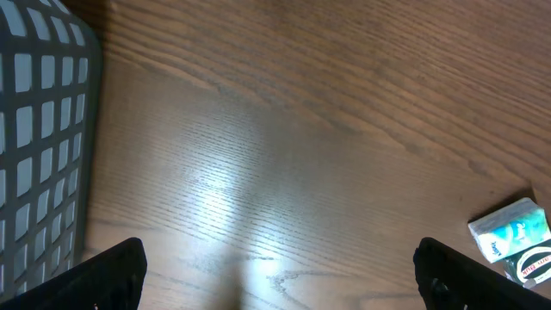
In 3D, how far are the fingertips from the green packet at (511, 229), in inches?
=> 14.3
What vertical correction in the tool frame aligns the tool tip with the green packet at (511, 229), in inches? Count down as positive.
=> 5.8
